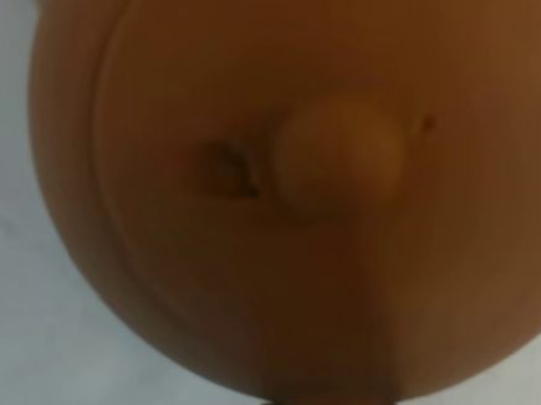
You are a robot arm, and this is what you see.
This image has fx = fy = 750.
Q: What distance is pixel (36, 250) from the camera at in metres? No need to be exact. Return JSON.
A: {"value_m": 0.18}
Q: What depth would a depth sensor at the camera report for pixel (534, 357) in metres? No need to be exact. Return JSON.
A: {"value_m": 0.18}
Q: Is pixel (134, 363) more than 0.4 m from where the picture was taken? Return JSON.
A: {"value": false}
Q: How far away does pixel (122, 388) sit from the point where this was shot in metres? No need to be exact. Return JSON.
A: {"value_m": 0.19}
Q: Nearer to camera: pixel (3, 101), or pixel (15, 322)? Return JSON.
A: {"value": "pixel (3, 101)"}
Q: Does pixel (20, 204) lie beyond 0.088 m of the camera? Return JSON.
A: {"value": true}
